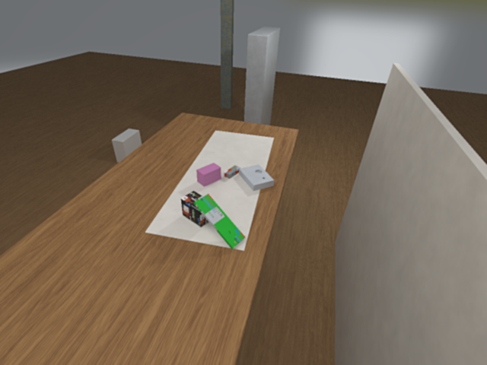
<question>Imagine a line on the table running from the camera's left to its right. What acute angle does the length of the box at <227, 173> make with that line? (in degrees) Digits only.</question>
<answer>54</answer>
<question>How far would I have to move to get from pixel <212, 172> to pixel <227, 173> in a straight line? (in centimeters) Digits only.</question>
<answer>6.4</answer>
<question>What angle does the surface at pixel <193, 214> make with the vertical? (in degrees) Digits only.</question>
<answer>0</answer>
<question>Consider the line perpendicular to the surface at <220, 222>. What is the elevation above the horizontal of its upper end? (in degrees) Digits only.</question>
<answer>62</answer>
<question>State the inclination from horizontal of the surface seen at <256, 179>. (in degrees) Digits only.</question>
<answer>0</answer>
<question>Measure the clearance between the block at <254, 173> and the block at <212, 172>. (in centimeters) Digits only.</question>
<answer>7.0</answer>
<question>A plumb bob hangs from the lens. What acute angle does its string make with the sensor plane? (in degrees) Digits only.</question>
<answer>35</answer>
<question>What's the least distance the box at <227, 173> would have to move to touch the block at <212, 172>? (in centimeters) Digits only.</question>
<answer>1.8</answer>
